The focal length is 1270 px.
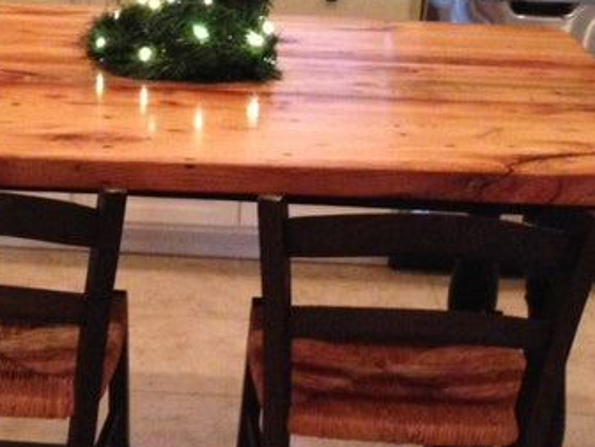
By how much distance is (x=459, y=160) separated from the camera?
1710 mm

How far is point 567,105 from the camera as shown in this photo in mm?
2032

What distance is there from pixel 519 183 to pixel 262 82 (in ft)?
1.76

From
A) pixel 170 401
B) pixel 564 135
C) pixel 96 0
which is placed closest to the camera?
pixel 564 135

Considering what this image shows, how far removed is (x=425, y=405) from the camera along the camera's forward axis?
1.71 metres

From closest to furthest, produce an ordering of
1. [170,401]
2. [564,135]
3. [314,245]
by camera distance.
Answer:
[314,245] < [564,135] < [170,401]

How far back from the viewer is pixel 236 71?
80.0 inches

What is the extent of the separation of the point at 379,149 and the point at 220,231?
2.07 m

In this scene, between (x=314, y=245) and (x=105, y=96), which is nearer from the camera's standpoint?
(x=314, y=245)

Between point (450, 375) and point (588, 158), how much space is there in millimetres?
346

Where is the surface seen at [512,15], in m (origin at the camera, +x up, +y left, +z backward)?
(0.56, -0.58, -3.56)

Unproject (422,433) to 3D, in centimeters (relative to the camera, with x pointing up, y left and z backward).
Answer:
(-28, -16, -167)

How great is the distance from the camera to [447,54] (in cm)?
234

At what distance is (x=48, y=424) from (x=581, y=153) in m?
1.50

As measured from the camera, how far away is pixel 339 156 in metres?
1.69

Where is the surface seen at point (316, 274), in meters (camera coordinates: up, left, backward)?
(-0.15, -0.05, -3.76)

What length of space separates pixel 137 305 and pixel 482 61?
4.78 ft

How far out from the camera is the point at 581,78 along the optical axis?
2.21 metres

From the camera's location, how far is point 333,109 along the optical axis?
193 cm

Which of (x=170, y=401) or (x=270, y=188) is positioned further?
(x=170, y=401)

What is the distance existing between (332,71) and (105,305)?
2.47 ft

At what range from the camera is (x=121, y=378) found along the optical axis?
1985 millimetres
